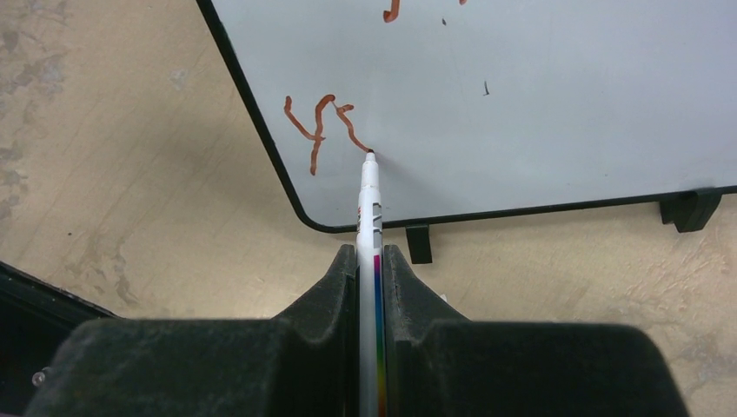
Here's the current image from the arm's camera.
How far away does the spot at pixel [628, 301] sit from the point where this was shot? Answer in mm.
Maybe 232 mm.

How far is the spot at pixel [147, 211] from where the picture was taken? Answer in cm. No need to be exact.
Around 28 cm.

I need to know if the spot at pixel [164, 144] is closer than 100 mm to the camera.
No.

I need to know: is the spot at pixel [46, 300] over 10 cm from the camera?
Yes.

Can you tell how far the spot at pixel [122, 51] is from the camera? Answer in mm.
Maybe 293 mm.

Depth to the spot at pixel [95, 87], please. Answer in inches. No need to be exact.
Depth: 12 in.

